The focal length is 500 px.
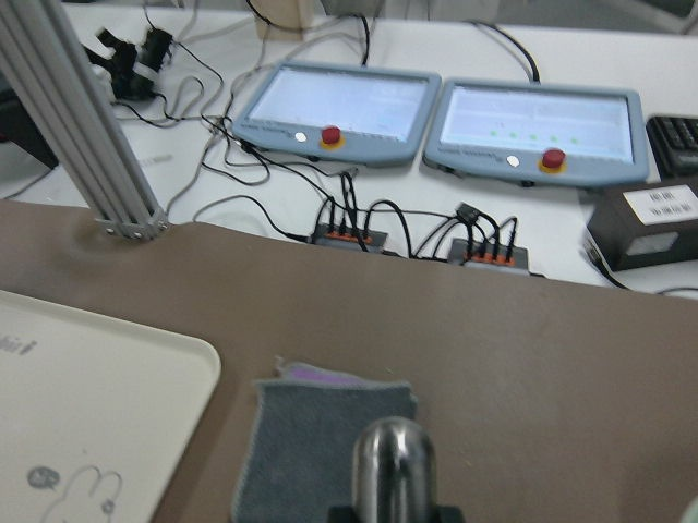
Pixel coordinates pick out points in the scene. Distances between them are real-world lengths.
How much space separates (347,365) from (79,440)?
0.754ft

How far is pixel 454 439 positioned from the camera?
0.40 meters

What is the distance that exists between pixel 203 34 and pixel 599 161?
2.638 ft

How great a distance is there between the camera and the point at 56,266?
532mm

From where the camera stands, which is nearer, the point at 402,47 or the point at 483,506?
the point at 483,506

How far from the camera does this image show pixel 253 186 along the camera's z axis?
29.05 inches

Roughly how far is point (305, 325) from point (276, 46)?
0.71 meters

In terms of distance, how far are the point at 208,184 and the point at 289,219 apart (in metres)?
0.15

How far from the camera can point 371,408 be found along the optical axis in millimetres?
408

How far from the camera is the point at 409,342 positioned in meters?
0.45

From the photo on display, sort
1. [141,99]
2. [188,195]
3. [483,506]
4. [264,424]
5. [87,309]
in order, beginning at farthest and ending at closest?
[141,99]
[188,195]
[87,309]
[264,424]
[483,506]

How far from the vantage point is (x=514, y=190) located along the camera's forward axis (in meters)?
0.70

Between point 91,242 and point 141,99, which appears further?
point 141,99

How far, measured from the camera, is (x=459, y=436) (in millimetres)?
397

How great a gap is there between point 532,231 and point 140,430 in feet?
1.65

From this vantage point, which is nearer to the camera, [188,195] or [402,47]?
[188,195]

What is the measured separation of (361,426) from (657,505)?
0.22 metres

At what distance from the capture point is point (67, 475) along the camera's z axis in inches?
15.64

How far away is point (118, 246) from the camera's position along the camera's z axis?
0.54 metres

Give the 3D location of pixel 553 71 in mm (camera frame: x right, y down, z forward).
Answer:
(350, -325, 869)

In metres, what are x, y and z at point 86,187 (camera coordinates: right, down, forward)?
(-0.260, -0.071, 0.496)

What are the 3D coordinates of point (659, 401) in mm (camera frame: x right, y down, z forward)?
(249, 114, 405)

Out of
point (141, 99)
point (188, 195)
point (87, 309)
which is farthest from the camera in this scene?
point (141, 99)
